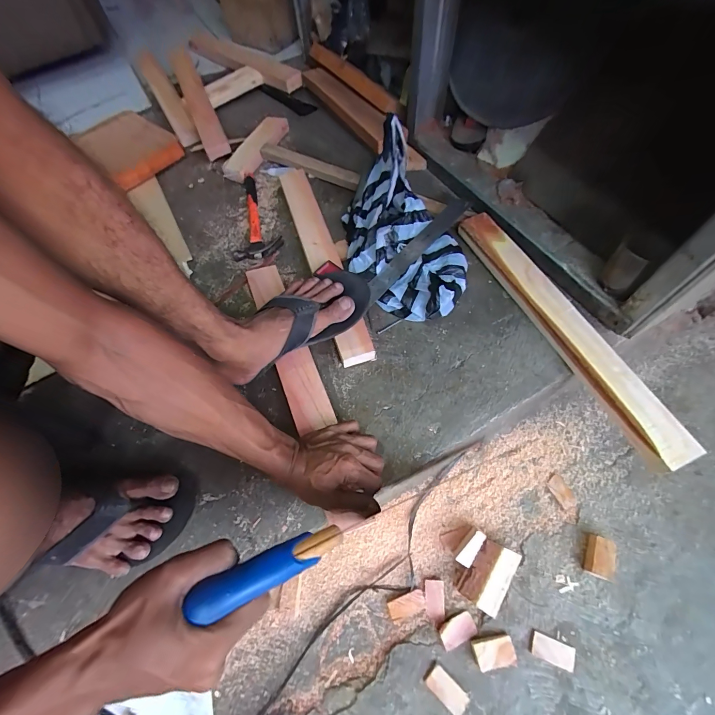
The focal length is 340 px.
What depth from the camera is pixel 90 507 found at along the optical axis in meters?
0.42

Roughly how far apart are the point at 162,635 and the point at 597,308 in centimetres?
65.6

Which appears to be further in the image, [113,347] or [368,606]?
[368,606]

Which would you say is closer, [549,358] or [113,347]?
[113,347]

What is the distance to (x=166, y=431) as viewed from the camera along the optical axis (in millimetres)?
332

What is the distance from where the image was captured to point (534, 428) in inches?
24.14

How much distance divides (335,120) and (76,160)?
0.72 metres

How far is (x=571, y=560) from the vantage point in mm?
529

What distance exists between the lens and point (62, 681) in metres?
0.21

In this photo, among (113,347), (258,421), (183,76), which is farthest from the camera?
(183,76)

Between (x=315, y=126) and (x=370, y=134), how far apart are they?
0.691ft

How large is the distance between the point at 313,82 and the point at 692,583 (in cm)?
125.3

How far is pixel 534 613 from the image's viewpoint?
19.76 inches

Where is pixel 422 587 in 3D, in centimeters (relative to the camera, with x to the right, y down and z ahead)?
(10.1, 35.4, 52.0)

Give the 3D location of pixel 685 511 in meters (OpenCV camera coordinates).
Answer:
(0.529, 0.249, 0.545)

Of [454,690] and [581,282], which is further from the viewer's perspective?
[581,282]

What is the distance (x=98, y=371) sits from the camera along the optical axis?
274 mm

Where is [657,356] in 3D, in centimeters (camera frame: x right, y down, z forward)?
(58.4, -0.2, 65.6)

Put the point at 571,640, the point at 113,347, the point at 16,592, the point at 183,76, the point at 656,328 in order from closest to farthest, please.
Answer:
the point at 113,347 < the point at 16,592 < the point at 571,640 < the point at 656,328 < the point at 183,76

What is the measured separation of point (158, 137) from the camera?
32.03 inches

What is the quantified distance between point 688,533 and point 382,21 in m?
1.16

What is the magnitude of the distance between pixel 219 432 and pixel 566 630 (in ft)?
1.86

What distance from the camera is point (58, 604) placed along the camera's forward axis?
1.413 feet
